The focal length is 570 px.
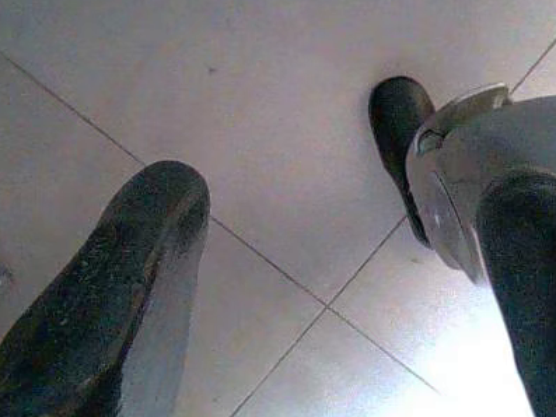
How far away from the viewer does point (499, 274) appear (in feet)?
0.32

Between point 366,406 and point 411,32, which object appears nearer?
point 411,32

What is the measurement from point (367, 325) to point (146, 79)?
0.39 metres

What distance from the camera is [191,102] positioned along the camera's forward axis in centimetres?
64.9

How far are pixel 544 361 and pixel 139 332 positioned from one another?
0.06 m

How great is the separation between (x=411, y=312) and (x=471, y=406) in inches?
5.42

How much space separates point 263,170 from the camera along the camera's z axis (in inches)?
25.61

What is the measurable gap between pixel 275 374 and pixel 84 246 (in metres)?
0.66

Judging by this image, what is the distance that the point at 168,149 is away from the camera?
2.189 feet

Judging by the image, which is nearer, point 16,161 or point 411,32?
point 411,32

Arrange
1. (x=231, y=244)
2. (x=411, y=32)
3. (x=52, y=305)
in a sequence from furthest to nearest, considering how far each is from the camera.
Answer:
(x=231, y=244) → (x=411, y=32) → (x=52, y=305)

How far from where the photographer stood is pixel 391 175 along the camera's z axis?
616 mm

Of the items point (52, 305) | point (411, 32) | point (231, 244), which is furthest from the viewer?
point (231, 244)

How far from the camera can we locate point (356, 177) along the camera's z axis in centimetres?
63.4

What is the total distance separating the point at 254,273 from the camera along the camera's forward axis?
2.230 feet

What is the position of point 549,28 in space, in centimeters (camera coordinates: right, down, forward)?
(28.5, -18.8, 56.8)

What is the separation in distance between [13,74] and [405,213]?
1.613 ft

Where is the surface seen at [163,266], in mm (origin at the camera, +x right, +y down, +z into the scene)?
(-14, 7, 74)

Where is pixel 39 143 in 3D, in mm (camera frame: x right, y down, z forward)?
(-288, -80, 699)

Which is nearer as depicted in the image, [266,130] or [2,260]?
[266,130]

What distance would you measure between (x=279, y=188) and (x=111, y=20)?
27.2 cm

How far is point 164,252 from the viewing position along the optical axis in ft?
0.25

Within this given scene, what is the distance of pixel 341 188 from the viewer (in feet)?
2.10
